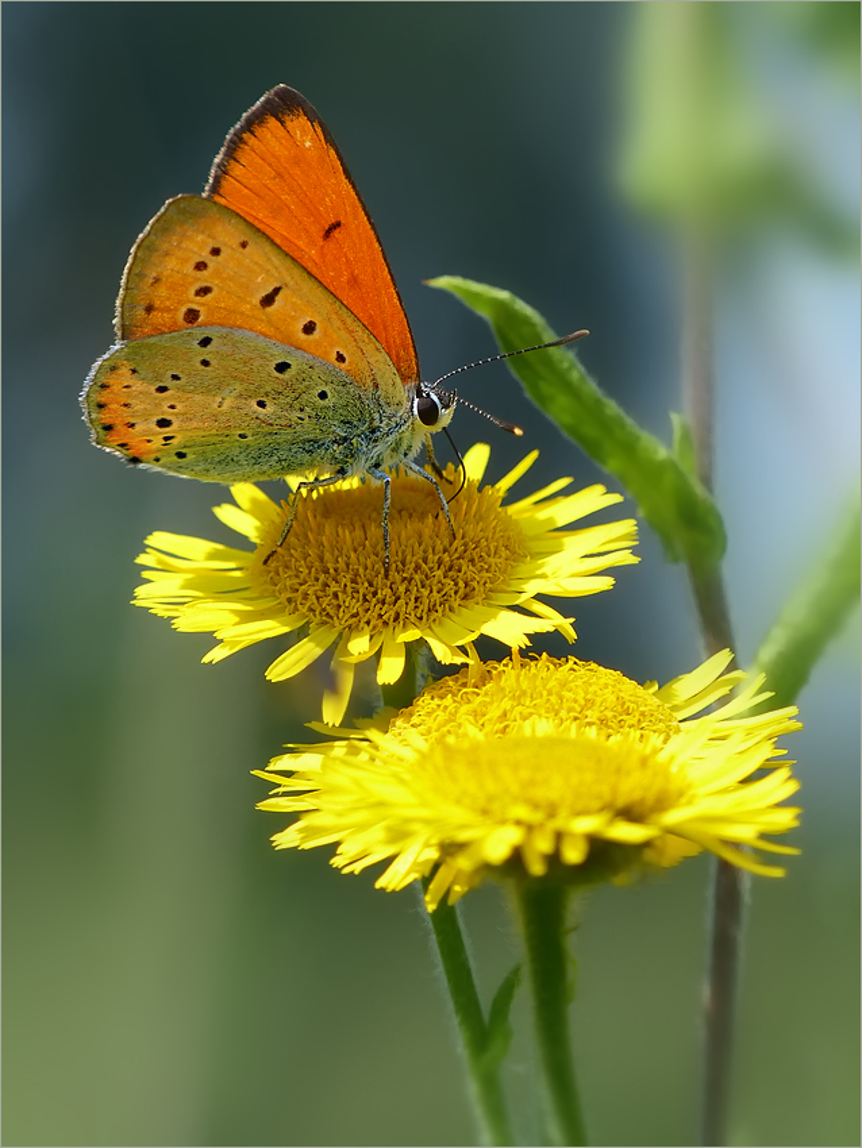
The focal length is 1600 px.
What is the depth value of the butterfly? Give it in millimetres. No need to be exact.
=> 102
